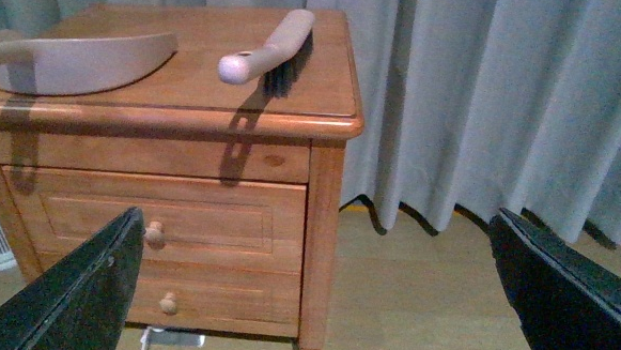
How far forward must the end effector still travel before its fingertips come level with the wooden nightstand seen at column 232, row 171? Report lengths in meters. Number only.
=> 0.320
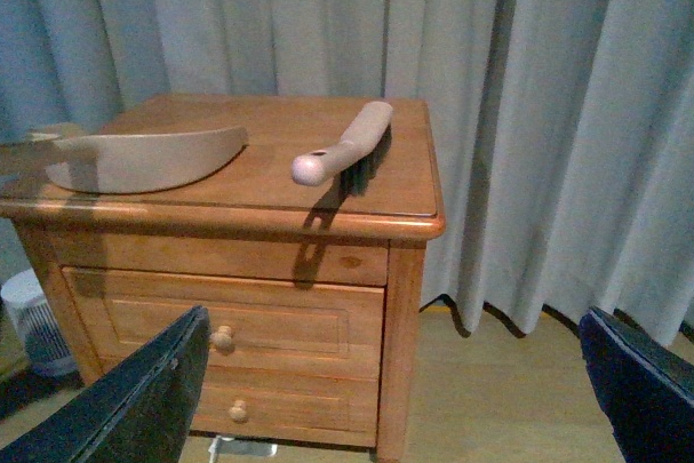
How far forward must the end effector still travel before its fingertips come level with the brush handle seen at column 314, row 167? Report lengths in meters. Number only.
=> 0.215
